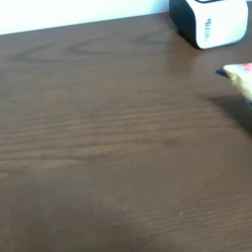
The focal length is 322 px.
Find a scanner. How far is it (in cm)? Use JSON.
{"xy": [208, 4], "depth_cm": 44.7}
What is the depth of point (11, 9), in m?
0.549
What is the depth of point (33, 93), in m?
0.423
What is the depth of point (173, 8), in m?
0.518
